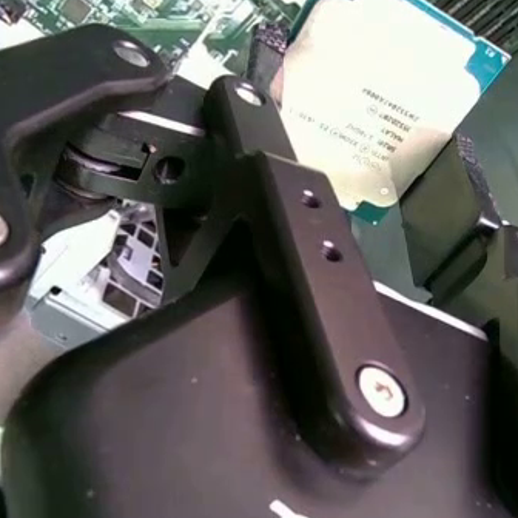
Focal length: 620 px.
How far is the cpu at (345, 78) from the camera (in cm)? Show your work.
Physical size: about 4.0 cm
Opposite edges: (289, 42), (444, 142)
Apparent size = sqrt((444 - 289)^2 + (142 - 42)^2) = 184 px
Distance from the camera = focal length * physical size / apparent size = 620 * 4.0 / 184 = 13.5 cm
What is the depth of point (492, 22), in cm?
28.2
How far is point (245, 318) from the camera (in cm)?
6.9
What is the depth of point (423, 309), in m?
0.089
